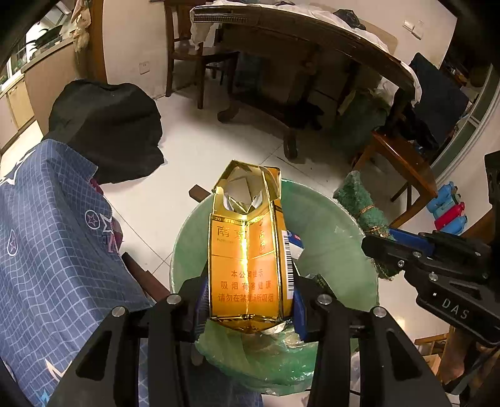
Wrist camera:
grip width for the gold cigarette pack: 1.7 in.
